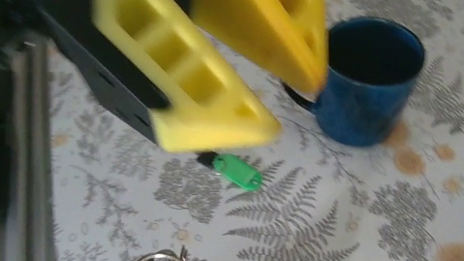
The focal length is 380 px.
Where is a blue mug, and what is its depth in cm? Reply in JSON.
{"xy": [365, 84], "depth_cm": 29.2}
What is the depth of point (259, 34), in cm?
12.5
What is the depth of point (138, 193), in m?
0.335
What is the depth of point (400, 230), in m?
0.320
